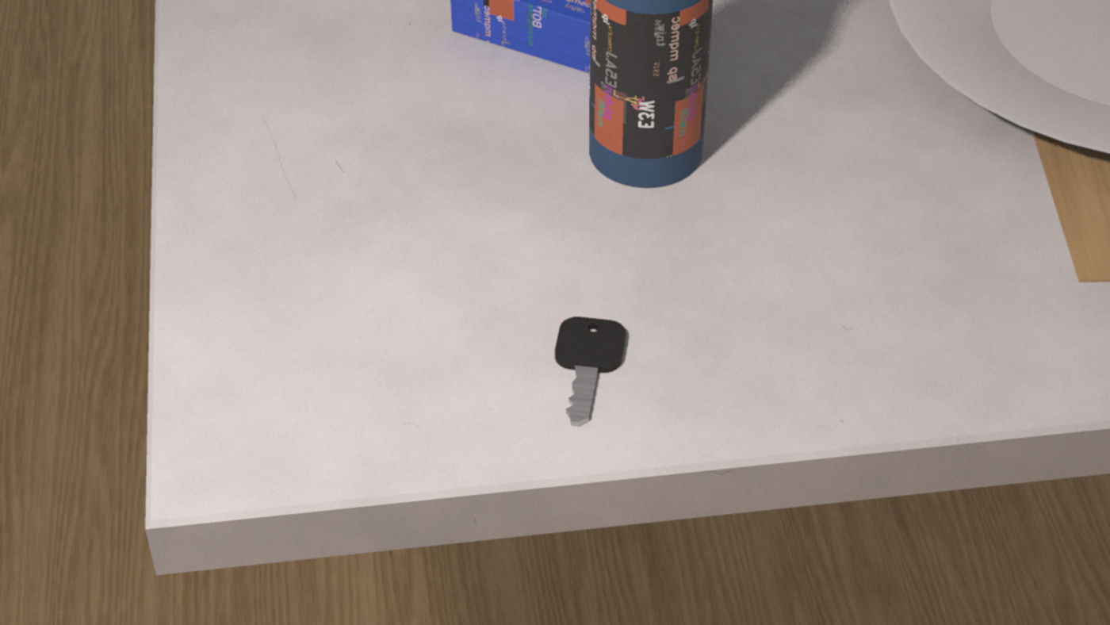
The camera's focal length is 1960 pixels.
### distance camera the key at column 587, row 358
0.698 m.

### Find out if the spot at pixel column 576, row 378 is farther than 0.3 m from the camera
Yes.

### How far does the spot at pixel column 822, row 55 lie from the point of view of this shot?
0.830 m.

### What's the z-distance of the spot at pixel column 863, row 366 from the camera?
0.699 m.

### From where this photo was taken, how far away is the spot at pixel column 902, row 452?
0.674 m.

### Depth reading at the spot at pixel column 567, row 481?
0.663 m.

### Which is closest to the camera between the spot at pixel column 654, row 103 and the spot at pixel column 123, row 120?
The spot at pixel column 654, row 103.

